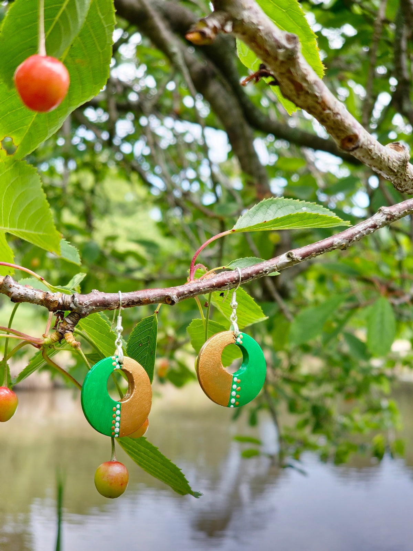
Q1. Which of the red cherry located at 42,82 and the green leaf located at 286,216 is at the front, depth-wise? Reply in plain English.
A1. Closer: the red cherry

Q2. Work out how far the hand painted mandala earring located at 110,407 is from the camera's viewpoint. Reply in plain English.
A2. Somewhere near 11.4in.

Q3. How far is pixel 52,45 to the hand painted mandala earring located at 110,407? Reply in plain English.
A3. They're about 5.5in apart.

